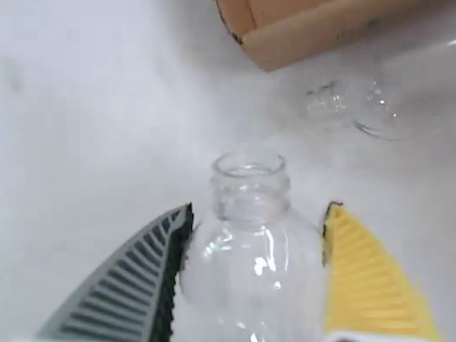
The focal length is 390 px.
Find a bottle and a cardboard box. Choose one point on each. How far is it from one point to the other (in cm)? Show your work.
Bottle: pixel (252, 276), depth ~ 10.6 cm
Cardboard box: pixel (293, 1), depth ~ 17.8 cm
Gap in the image plane ~ 10.4 cm
Depth gap = 17.8 - 10.6 = 7.2 cm
Straight-line distance = sqrt(gap in the image plane**2 + depth gap**2) = sqrt(10.4**2 + 7.2**2) = 12.6 cm
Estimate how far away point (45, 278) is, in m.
0.225
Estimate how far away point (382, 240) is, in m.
0.174
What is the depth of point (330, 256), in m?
0.105
